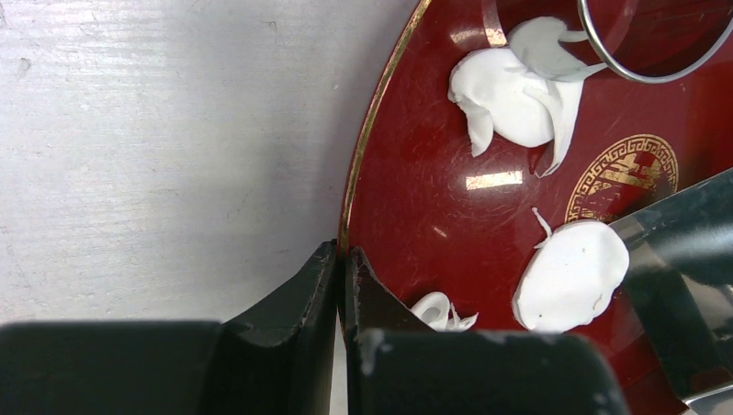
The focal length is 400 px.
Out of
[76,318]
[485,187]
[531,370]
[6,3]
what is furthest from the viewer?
[485,187]

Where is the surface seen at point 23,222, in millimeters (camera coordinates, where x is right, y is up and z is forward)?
(-106, -5, 118)

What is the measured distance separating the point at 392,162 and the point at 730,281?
0.649ft

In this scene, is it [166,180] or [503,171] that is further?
[503,171]

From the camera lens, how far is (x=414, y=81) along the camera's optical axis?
14.0 centimetres

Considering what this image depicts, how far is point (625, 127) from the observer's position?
185 mm

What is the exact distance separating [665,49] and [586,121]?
0.121 ft

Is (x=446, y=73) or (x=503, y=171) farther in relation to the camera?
(x=503, y=171)

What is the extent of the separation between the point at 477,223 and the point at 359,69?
83 millimetres

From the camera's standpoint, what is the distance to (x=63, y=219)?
4.79 inches

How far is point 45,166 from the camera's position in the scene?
0.115 meters

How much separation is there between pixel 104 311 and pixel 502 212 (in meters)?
0.162

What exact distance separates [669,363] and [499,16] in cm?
22.0

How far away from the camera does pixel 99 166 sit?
0.393ft

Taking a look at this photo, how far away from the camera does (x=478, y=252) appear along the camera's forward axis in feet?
0.592

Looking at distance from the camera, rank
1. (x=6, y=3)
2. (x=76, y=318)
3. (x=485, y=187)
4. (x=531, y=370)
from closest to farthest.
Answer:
1. (x=531, y=370)
2. (x=6, y=3)
3. (x=76, y=318)
4. (x=485, y=187)

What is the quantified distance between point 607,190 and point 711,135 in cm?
6.2

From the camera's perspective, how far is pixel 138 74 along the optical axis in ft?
0.377

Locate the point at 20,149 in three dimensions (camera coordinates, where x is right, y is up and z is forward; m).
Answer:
(-0.100, 0.017, 0.111)

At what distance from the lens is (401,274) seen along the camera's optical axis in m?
0.166

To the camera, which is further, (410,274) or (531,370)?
(410,274)

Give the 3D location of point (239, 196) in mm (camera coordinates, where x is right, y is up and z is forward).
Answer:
(-44, 4, 138)

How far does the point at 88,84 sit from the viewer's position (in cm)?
11.2
